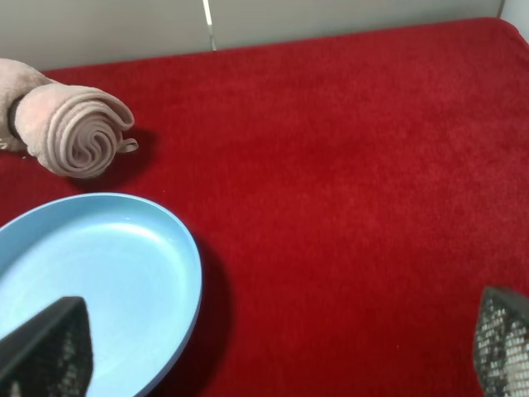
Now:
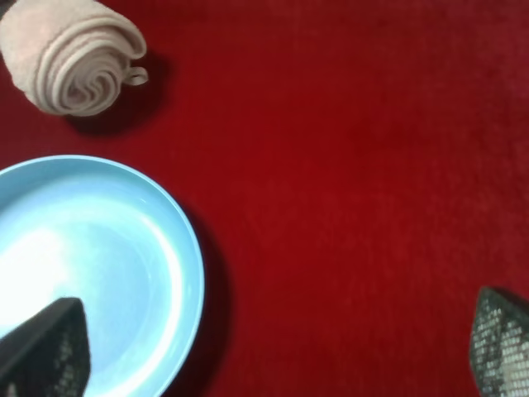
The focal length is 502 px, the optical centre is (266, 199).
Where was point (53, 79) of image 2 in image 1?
[60, 137]
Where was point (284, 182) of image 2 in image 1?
[263, 193]
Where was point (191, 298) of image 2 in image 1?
[194, 284]
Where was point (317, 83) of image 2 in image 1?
[276, 124]
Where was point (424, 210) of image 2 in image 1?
[386, 190]
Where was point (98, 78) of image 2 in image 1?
[96, 138]
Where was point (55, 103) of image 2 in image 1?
[63, 160]
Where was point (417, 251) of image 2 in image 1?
[388, 220]
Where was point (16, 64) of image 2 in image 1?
[30, 133]
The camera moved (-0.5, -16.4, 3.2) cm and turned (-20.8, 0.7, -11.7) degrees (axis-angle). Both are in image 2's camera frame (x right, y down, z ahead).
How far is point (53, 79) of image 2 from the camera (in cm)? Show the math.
Match in image 1: (60, 137)
Lens distortion: small
Corrected for the turn = (60, 137) rotated by (20.8, -0.7, 11.7) degrees = (63, -116)
Disparity in y = -116 − 79 = -195 px
Pixels from centre = -116 − 199 = -315 px
Depth = (focal length × move down − pixels from centre × move ahead) ÷ disparity = (502 × (-16.4) − (-315) × 3.2) ÷ (-195) = (-8232.8 − (-1008)) ÷ (-195) = -7224.8 ÷ (-195) = 37.1 cm
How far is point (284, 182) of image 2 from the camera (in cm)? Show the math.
Match in image 1: (263, 193)
Lens distortion: small
Corrected for the turn = (263, 193) rotated by (20.8, -0.7, 11.7) degrees = (277, 2)
Disparity in y = 2 − 182 = -180 px
Pixels from centre = 2 − 199 = -197 px
Depth = (focal length × move down − pixels from centre × move ahead) ÷ disparity = (502 × (-16.4) − (-197) × 3.2) ÷ (-180) = (-8232.8 − (-630.4)) ÷ (-180) = -7602.4 ÷ (-180) = 42.2 cm
